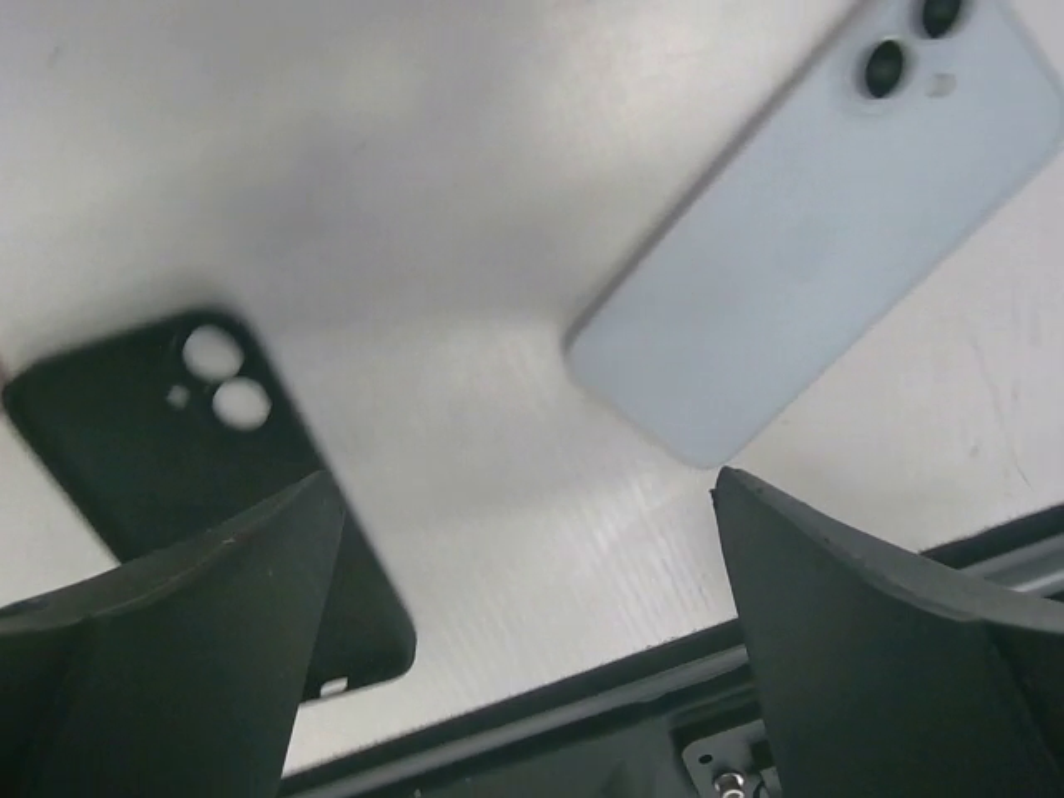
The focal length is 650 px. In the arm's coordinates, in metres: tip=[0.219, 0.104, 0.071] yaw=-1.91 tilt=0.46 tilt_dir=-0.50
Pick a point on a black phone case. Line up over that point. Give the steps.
Black phone case: pixel (157, 472)
Spot straight below the gripper: (515, 380)
Gap right in the picture ~ -0.116 m
Gap up in the picture ~ -0.026 m
Picture right, in the arm's axes = (cos(yaw), sin(yaw)) = (cos(-1.91), sin(-1.91)) = (-0.333, -0.943)
Picture up, in the arm's axes = (-sin(yaw), cos(yaw)) = (0.943, -0.333)
Move = gap right * picture right + gap up * picture up = -0.116 * (-0.333, -0.943) + (-0.026) * (0.943, -0.333) = (0.014, 0.118) m
Goal = tip + move = (0.219, 0.104) + (0.014, 0.118) = (0.233, 0.222) m
Distance to move = sqrt(0.014**2 + 0.118**2) = 0.119 m
Lined up before moving (within 0.02 m)? 0.119 >= 0.02, so no
